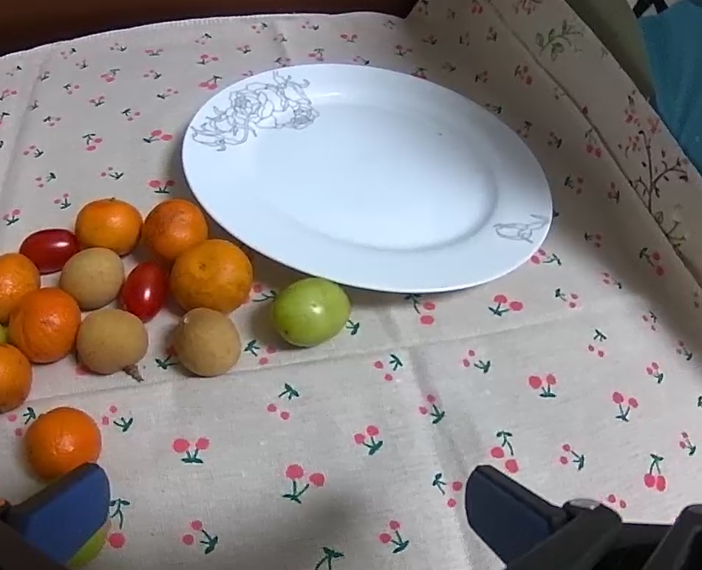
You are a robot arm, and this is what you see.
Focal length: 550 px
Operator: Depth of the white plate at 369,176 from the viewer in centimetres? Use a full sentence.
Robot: The white plate at 369,176 appears at a camera distance of 30.2 cm.
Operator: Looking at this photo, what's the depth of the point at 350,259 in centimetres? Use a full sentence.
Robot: The point at 350,259 lies at roughly 25.1 cm from the camera.
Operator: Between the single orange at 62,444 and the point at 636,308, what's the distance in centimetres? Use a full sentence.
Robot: A string stretched from the single orange at 62,444 to the point at 636,308 would measure 28.0 cm.
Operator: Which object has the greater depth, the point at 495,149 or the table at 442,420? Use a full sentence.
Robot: In this photo, of the point at 495,149 and the table at 442,420, the more distant one is the point at 495,149.
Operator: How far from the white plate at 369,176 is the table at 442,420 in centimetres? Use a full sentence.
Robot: The table at 442,420 and the white plate at 369,176 sit about 14.5 cm from each other.
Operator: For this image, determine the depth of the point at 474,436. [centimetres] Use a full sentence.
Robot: From the look of it, the point at 474,436 is 21.4 cm from the camera.
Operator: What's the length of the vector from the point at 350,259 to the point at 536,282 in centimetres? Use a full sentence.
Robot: Going straight from the point at 350,259 to the point at 536,282 covers 9.9 cm.
